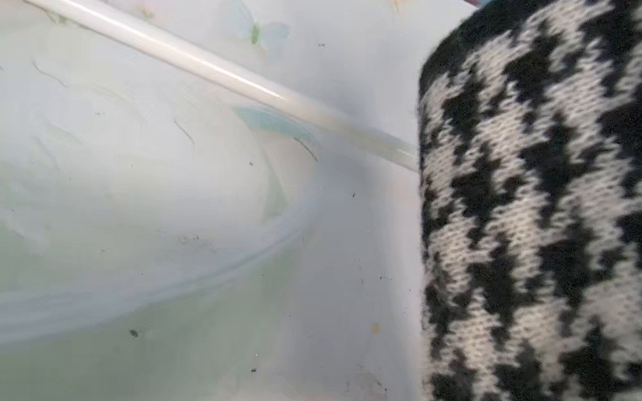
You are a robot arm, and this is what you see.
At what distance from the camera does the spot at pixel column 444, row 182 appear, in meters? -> Somewhere near 0.153m.
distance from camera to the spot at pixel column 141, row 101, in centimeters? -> 24.4cm.
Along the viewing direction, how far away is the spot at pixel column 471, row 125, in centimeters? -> 14.7cm from the camera.
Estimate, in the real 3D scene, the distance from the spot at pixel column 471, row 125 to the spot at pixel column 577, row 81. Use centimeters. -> Just about 3.3cm.
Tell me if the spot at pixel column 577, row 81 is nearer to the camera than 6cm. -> No.
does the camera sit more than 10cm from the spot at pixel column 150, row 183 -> Yes.
